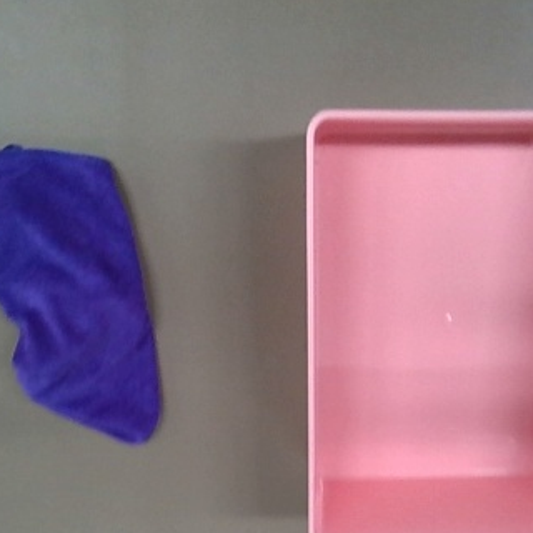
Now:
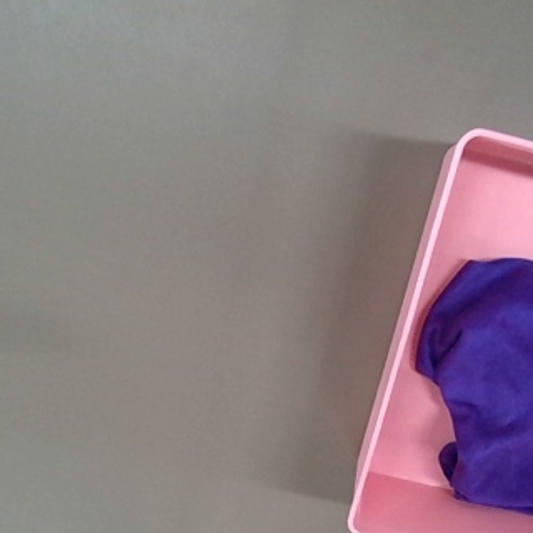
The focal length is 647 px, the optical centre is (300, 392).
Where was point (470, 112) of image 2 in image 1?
[328, 95]
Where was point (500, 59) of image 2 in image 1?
[343, 35]
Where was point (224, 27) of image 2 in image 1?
[59, 72]
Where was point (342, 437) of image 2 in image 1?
[292, 450]
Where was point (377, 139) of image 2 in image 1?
[242, 145]
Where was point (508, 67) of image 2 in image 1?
[353, 41]
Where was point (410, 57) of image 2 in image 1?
[252, 55]
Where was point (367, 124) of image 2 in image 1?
[228, 132]
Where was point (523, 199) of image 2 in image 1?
[406, 168]
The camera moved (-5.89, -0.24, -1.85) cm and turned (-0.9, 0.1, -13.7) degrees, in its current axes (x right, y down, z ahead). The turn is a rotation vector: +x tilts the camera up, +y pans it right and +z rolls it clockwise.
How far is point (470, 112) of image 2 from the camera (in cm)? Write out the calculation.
Same point in image 1: (328, 95)
Lens distortion: small
With the camera's turn undone = (328, 95) rotated by (0.9, -0.1, 13.7) degrees = (398, 98)
Disparity in x = 398 − 470 = -72 px
Pixels from centre = 398 − 300 = 98 px
Depth = (focal length × move right − pixels from centre × move ahead) ÷ disparity = (647 × (-5.89) − 98 × (-1.85)) ÷ (-72) = (-3810.83 − (-181.3)) ÷ (-72) = -3629.53 ÷ (-72) = 50.4 cm
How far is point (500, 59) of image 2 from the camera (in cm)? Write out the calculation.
Same point in image 1: (343, 35)
Lens distortion: small
With the camera's turn undone = (343, 35) rotated by (0.9, -0.1, 13.7) degrees = (427, 42)
Disparity in x = 427 − 500 = -73 px
Pixels from centre = 427 − 300 = 127 px
Depth = (focal length × move right − pixels from centre × move ahead) ÷ disparity = (647 × (-5.89) − 127 × (-1.85)) ÷ (-73) = (-3810.83 − (-234.95)) ÷ (-73) = -3575.88 ÷ (-73) = 49.0 cm
